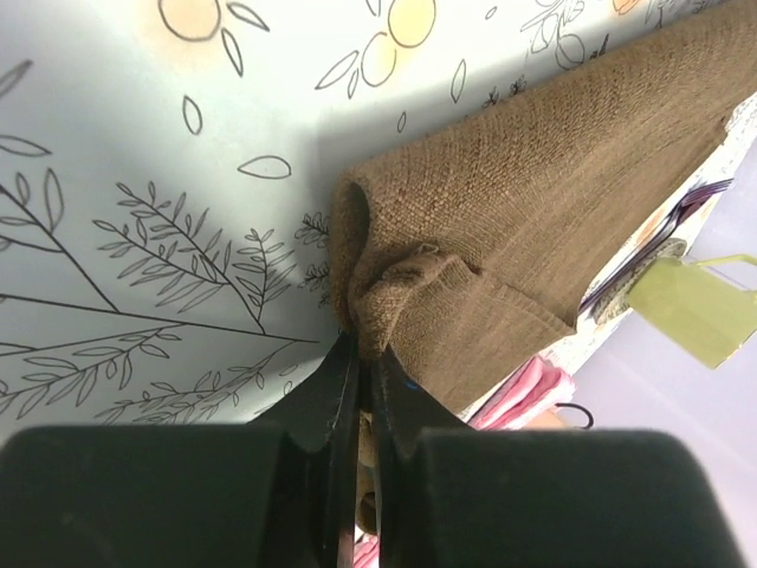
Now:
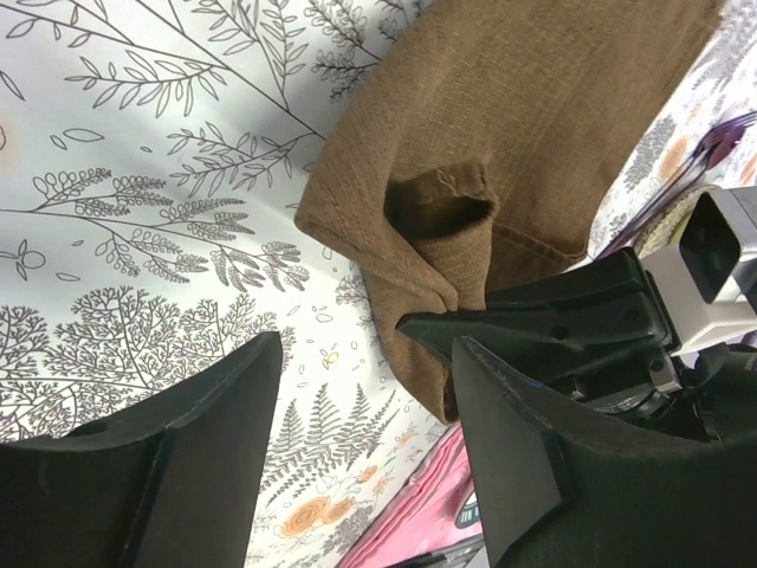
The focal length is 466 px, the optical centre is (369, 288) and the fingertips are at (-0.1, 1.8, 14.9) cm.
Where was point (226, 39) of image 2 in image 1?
[182, 297]
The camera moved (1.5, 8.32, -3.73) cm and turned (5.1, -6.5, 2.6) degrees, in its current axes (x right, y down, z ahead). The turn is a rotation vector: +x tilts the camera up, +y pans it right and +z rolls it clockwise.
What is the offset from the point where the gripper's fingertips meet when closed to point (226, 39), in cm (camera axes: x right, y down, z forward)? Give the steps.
Match in image 1: (182, 297)
Lens distortion: small
Without the rotation = (182, 297) rotated by (-5.1, 6.5, -2.6) degrees = (241, 345)
Disparity in y = 345 - 39 = 306 px
Pixels from centre = 345 - 288 = 57 px
Depth = (focal length · move down - pixels from centre · move ahead) / disparity = (466 · 8.32 - 57 · (-3.73)) / 306 = (3877.12 - (-212.61)) / 306 = 4089.73 / 306 = 13.4 cm
Right of the camera = (x - centre x) · depth / focal length = (226 - 369) · 13.4 / 466 = -4.1 cm
Down from the camera = (y - centre y) · depth / focal length = (39 - 288) · 13.4 / 466 = -7.2 cm
From the fingertips = (right, down, depth) - fingertips = (-4.1, -7.2, 13.4) - (-0.1, 1.8, 14.9) = (-4.0, -9.0, -1.5) cm
Between the fingers? no
